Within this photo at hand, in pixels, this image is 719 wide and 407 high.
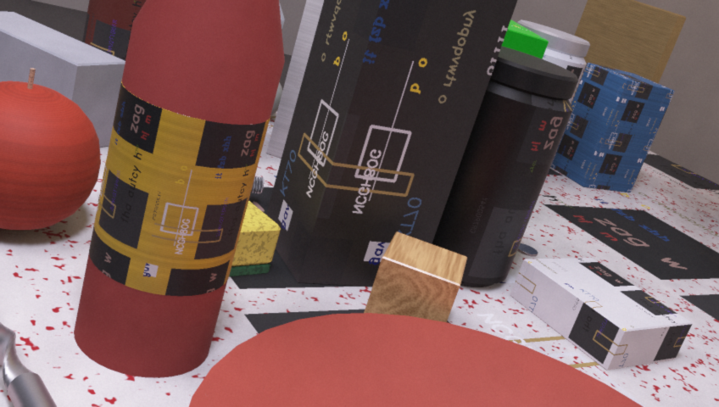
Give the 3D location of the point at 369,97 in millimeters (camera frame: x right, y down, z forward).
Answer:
(5, -56, 418)

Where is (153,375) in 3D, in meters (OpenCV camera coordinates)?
(-0.086, 0.072, 0.332)

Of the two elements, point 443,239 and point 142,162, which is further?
point 443,239

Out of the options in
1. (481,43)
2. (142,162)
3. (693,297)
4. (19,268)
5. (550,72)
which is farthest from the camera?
(693,297)

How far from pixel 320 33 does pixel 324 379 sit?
20.7 centimetres

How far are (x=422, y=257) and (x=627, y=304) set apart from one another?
151 mm

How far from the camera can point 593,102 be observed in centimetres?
85.4

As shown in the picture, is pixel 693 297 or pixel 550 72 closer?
pixel 550 72

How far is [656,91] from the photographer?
0.84 metres

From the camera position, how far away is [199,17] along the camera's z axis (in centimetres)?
28.4

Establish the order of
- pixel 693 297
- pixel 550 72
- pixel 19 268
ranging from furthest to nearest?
pixel 693 297 > pixel 550 72 > pixel 19 268

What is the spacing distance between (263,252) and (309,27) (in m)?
0.24

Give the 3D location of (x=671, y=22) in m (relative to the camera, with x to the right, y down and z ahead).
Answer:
(0.869, -0.505, 2.211)

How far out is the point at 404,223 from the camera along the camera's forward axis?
0.46m

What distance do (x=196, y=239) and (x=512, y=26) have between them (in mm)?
391

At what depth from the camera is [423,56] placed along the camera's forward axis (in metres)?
0.42

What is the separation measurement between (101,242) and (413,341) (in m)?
0.16

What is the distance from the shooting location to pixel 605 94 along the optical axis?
33.07 inches

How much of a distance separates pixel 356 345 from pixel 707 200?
2.458 feet

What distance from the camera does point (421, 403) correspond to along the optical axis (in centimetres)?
36.4

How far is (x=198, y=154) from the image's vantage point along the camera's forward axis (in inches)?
11.73

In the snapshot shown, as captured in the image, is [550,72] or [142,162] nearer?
[142,162]

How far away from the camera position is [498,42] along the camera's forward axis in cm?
43.6
